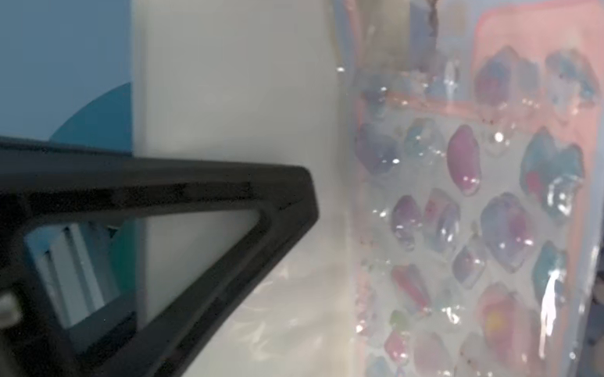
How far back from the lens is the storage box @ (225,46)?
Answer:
126 mm
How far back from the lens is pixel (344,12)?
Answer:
119 mm
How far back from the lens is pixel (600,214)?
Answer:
76 mm
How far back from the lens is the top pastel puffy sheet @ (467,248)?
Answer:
105 mm
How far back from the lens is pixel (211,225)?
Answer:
127 mm
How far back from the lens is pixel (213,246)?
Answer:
128 mm
